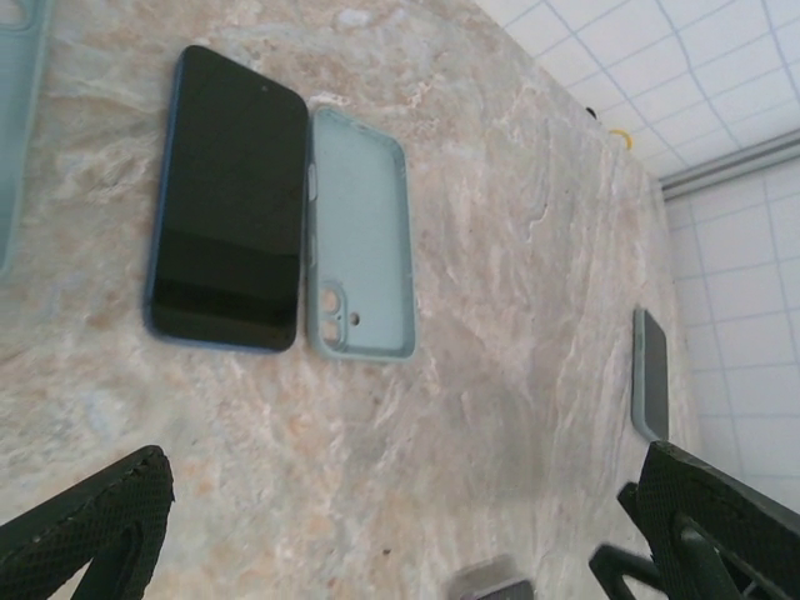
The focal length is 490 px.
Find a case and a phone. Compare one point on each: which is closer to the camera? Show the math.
Case: at (363, 311), depth: about 28.7 cm
Phone: at (223, 280), depth: about 22.5 cm
Compare the depths: 22.5 < 28.7
Closer: phone
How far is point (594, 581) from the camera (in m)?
0.40
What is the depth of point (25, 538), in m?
0.06
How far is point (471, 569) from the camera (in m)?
0.31
